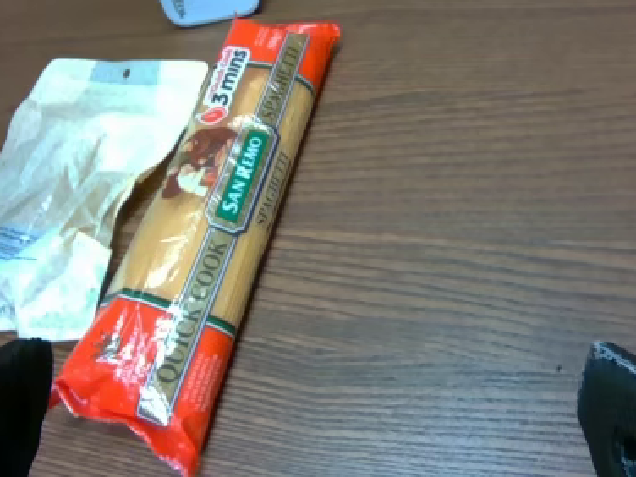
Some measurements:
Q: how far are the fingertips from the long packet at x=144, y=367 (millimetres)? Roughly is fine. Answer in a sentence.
Distance is 197 mm.

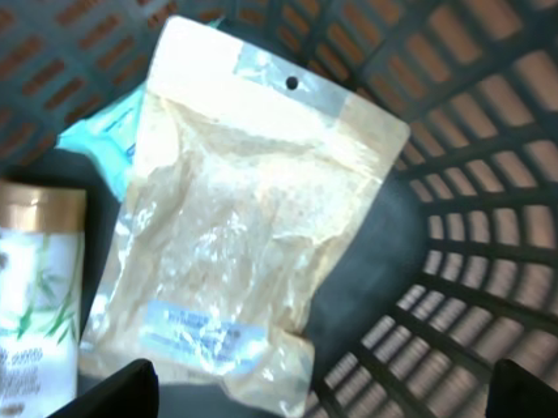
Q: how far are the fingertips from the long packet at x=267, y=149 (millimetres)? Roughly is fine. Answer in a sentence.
Distance is 194 mm.

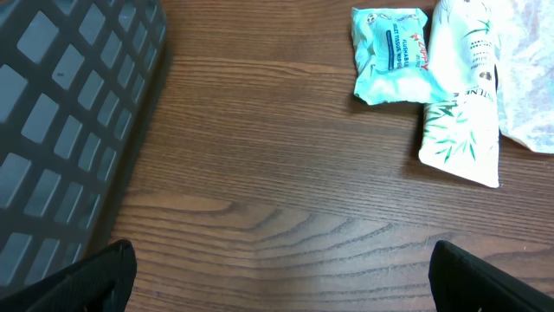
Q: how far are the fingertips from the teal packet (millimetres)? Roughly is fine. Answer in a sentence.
Distance is 213 mm.

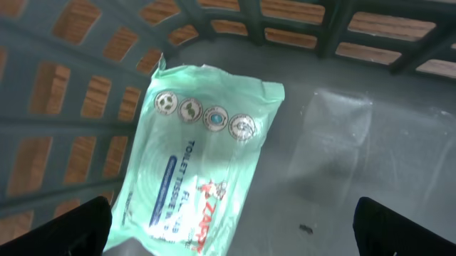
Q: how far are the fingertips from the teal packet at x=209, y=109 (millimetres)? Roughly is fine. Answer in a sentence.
Distance is 60 mm.

